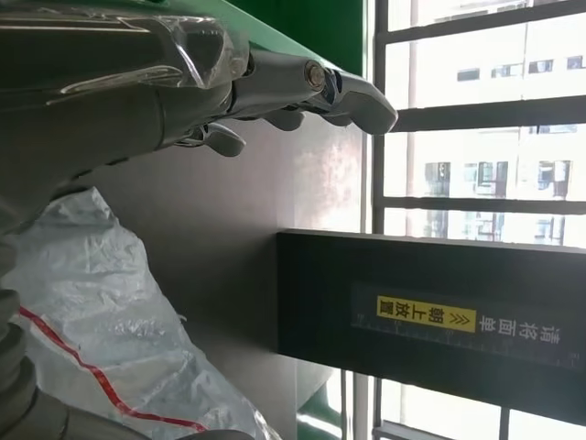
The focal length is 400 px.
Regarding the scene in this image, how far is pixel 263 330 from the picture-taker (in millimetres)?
421

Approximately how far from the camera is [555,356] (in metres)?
0.31

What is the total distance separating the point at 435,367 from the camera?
14.09 inches

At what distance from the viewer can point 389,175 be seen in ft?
9.39

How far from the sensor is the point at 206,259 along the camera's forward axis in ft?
1.10

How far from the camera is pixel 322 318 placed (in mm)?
414

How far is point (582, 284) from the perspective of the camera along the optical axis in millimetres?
300

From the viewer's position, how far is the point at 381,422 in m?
2.98

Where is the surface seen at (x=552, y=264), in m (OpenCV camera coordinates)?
(0.203, 0.035, 0.309)

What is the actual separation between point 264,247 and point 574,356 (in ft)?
0.93

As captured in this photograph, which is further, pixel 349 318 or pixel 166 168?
pixel 349 318

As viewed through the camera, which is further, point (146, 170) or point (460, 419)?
point (460, 419)

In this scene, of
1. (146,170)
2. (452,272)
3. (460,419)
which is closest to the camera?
(146,170)

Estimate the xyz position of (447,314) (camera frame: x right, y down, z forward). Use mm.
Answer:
(137, 84, 350)

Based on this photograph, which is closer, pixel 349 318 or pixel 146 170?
pixel 146 170

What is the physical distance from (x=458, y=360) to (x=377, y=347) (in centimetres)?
7.4

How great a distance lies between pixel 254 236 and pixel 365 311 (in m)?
0.13

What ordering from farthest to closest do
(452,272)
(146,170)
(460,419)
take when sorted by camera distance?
(460,419), (452,272), (146,170)

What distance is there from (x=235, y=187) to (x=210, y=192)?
0.130ft

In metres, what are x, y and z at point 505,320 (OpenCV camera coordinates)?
(0.176, 0.083, 0.327)

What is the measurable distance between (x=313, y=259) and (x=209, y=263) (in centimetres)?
12.1

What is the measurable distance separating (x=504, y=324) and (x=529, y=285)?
0.04 metres

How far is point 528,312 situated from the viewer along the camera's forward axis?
0.32 metres
